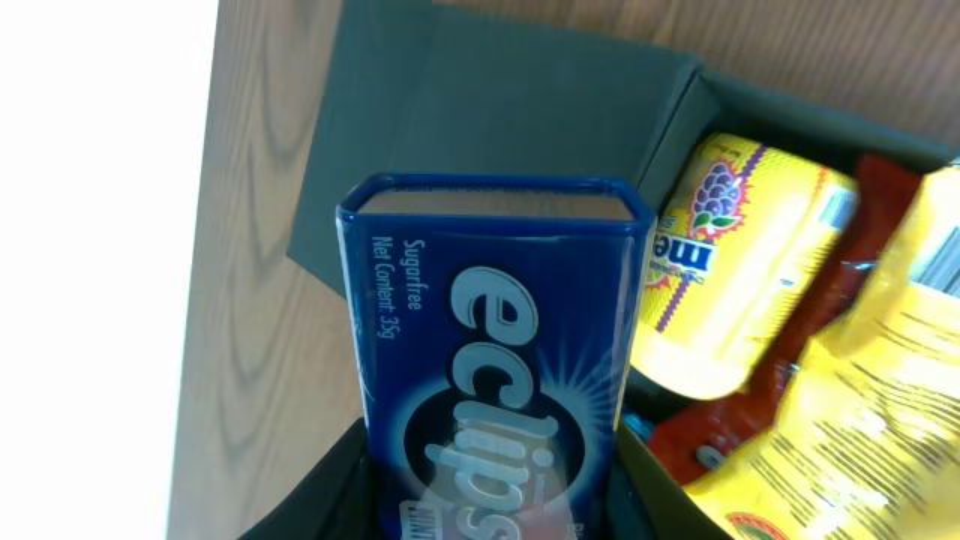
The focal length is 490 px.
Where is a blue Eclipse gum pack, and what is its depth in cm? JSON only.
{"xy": [495, 261], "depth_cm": 5.8}
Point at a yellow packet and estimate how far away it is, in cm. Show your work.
Pixel: (761, 207)
Opposite edges: (667, 386), (788, 153)
Span in the image = √((788 − 667)² + (386 − 153)²) = 263 px
Physical span ≈ 9.1 cm
Distance from the camera = focal length × physical span / span in the image = 490 × 9.1 / 263 = 17.0 cm
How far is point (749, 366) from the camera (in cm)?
17.9
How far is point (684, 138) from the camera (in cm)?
16.2
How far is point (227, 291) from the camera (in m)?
0.428
